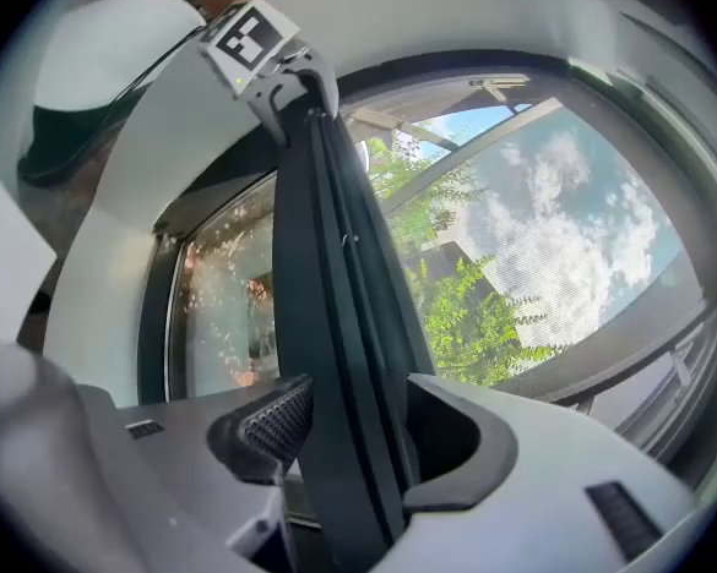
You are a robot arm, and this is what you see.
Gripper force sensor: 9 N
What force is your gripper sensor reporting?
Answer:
The gripper force sensor reports 9 N.
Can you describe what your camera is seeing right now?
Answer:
A wide, fisheye view shows gripper fingers around a dark vertical frame beside windows, with green leaves and a cloudy blue sky beyond the glass.
The bar at pixel (338, 280) — depth?
Answer:
The bar at pixel (338, 280) sits about 154 millimeters away.
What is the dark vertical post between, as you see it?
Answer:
Your two gripper fingers
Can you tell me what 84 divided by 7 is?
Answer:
84 divided by 7 is 12.
What's the as-the-crow-flies distance from point (413, 121) to the bar at pixel (338, 280)?
Answer:
It's about 480 millimeters.
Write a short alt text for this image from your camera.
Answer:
Fisheye view of a gripper at a dark window frame, with leaves and sky outside.
